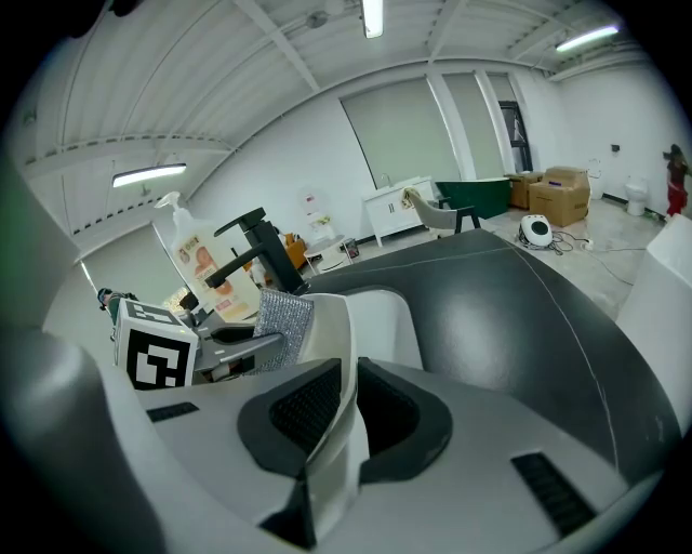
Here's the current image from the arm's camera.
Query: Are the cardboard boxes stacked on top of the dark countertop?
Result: No, the cardboard boxes are on the floor in the background.
Query: For the point at [242, 169] and the scrubber located at [283, 316], whose distance to the camera is larger?
Result: the point at [242, 169]
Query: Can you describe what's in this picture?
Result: A gripper holds a white curved object by a dark countertop with a black faucet and a pump bottle, in a large white room with boxes, a chair and cabinets in the background.
Query: Of the point at [414, 269] and the point at [344, 146], which one is farther from the camera?
Result: the point at [344, 146]
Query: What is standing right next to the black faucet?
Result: A large pump bottle
